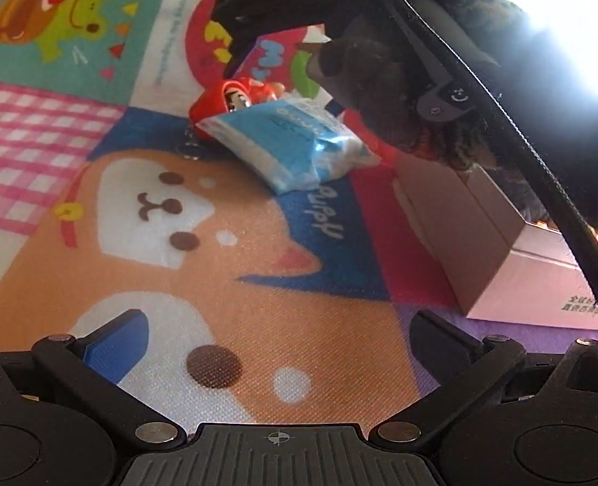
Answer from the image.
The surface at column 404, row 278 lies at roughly 25 cm from the camera.
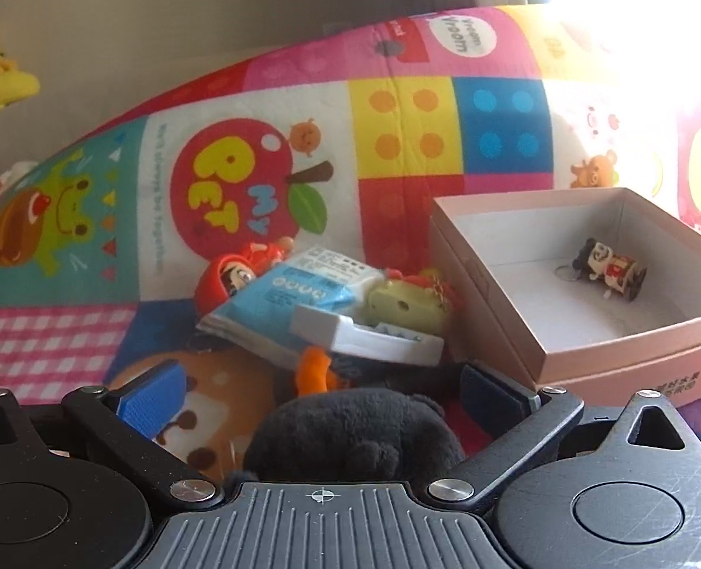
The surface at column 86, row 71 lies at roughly 99 cm from the camera.
